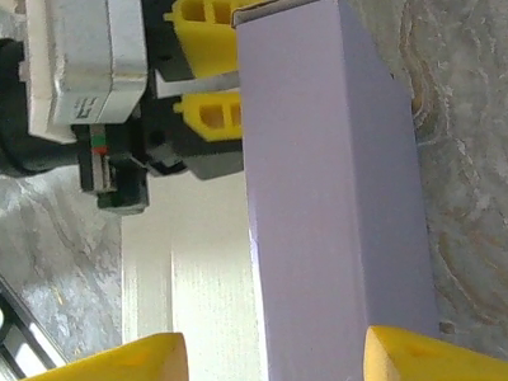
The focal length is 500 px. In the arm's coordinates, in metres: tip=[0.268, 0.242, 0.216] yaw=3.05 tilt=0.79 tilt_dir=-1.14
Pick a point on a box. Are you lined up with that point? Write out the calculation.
Box: pixel (338, 231)
Where the gripper would land if lowered vertically: (427, 306)
Error right in the image ≈ -0.007 m
Error up in the image ≈ 0.028 m
Image right, in the arm's axes = (cos(yaw), sin(yaw)) = (cos(3.05), sin(3.05)) = (-0.996, 0.091)
Image up, in the arm's axes = (-sin(yaw), cos(yaw)) = (-0.091, -0.996)
Move = error right · image right + error up · image up = -0.007 · (-0.996, 0.091) + 0.028 · (-0.091, -0.996) = (0.004, -0.029) m
Goal = tip + move = (0.268, 0.242) + (0.004, -0.029) = (0.272, 0.213) m
Length of the move = √(0.004² + (-0.029)²) = 0.029 m
Lined up (within 0.02 m)? 0.029 ≥ 0.02, so no
